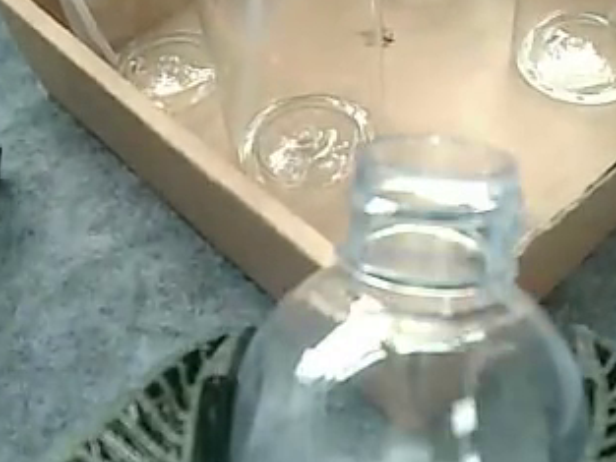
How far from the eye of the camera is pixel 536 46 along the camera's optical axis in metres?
0.239

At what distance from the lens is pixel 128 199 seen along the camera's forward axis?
0.245m

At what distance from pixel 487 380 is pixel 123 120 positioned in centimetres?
14.1

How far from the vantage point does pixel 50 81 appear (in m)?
0.255

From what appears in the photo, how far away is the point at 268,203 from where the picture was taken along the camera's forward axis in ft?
0.599

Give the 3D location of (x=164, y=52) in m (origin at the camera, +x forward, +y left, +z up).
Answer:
(0.271, 0.044, 0.055)

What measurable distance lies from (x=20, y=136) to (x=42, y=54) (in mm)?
34

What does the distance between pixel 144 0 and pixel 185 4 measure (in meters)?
0.024

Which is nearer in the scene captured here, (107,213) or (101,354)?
(101,354)

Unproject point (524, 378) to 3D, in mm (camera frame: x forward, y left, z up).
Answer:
(104, -25, -17)

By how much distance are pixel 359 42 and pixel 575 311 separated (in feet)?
0.270

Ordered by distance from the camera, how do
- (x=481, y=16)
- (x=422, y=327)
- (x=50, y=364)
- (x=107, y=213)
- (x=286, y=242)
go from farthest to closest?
1. (x=481, y=16)
2. (x=107, y=213)
3. (x=50, y=364)
4. (x=286, y=242)
5. (x=422, y=327)

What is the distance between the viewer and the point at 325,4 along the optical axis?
0.611 ft

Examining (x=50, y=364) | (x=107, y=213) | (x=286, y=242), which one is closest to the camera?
(x=286, y=242)

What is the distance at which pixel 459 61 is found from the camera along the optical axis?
10.29 inches

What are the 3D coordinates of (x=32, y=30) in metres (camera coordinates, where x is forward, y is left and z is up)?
(0.228, 0.070, 0.051)

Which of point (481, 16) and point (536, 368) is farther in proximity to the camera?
point (481, 16)

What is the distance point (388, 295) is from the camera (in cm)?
10.4

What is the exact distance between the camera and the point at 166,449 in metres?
0.104

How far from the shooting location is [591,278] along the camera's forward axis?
215 millimetres

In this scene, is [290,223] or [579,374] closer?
[579,374]

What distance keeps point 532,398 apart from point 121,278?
0.480 ft

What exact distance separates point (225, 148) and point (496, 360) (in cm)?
15.7
